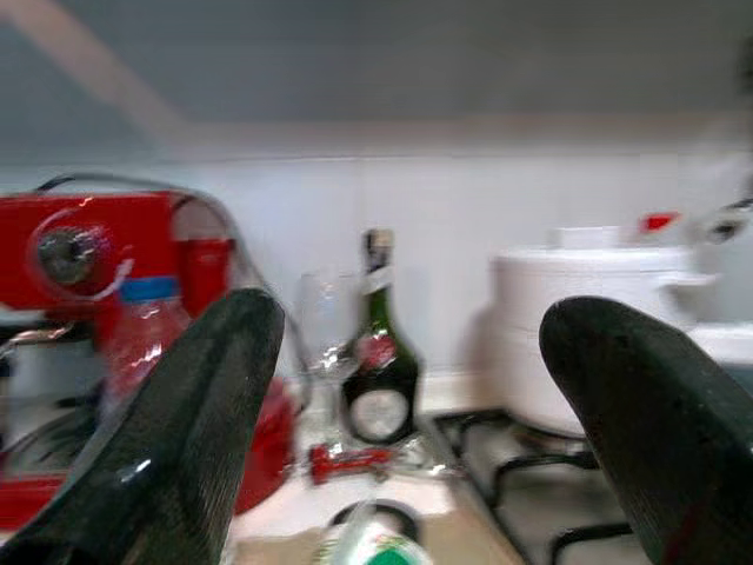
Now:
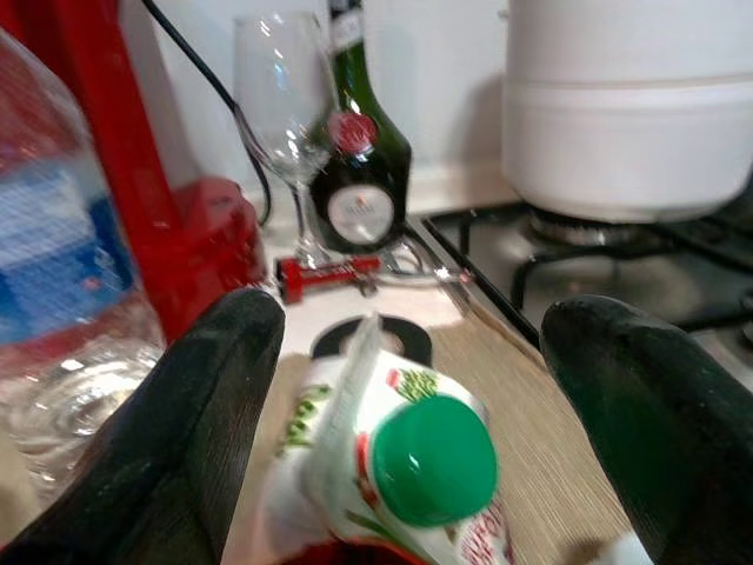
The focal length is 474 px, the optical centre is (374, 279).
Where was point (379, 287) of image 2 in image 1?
[391, 476]
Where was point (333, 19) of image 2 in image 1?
[370, 271]
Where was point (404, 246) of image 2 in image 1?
[415, 441]
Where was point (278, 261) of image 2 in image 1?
[311, 446]
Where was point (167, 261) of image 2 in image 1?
hidden
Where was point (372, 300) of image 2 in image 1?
[384, 487]
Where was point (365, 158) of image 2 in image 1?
[386, 369]
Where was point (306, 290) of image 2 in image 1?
[331, 473]
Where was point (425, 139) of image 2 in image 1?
[436, 350]
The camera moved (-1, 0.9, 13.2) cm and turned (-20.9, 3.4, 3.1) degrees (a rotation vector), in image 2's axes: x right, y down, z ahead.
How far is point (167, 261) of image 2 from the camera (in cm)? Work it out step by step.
In image 1: hidden, so can't triangulate
Depth by eye ≈ 30.8 cm
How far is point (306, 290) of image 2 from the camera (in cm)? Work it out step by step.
In image 1: (331, 473)
Lens distortion: small
Without the rotation = (331, 473) rotated by (20.9, -3.4, -3.1) degrees = (312, 293)
Shift in x = 312 − 306 = 6 px, too small to triangulate
Depth by eye ≈ 37.6 cm
